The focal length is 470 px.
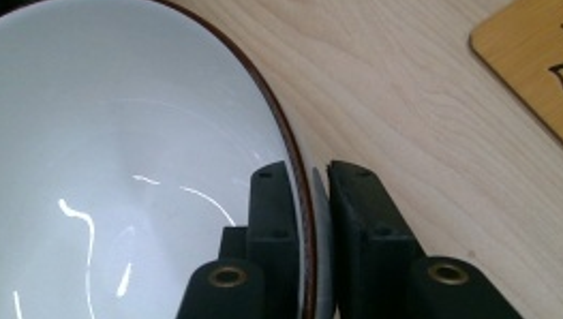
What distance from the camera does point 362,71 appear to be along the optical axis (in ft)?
0.952

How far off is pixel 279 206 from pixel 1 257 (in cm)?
13.9

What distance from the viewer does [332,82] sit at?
0.289 metres

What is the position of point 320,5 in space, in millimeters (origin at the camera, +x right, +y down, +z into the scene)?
(25, -101, 308)

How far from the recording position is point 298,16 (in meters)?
0.307

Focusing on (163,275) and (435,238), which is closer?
(163,275)

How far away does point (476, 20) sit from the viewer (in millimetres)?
298

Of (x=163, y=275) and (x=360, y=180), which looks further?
(x=163, y=275)

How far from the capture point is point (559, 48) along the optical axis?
0.284m

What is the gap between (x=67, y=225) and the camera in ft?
0.593

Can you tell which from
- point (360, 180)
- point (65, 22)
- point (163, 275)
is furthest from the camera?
point (163, 275)

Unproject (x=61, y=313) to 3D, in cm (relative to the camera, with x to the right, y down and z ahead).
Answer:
(-8.5, 5.9, 17.6)

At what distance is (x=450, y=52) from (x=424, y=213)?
10.5cm

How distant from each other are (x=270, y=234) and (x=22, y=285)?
14.1 cm

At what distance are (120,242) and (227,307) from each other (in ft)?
0.437

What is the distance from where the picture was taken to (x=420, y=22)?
29.9 centimetres

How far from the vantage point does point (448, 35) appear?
0.969 ft

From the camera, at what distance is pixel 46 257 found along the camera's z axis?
0.178 m

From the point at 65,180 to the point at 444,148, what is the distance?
201 millimetres

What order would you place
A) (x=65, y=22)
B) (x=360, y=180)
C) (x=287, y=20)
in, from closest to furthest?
(x=360, y=180) → (x=65, y=22) → (x=287, y=20)

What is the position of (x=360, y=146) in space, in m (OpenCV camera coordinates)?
(0.046, -0.007, 0.274)

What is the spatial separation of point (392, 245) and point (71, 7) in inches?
4.40
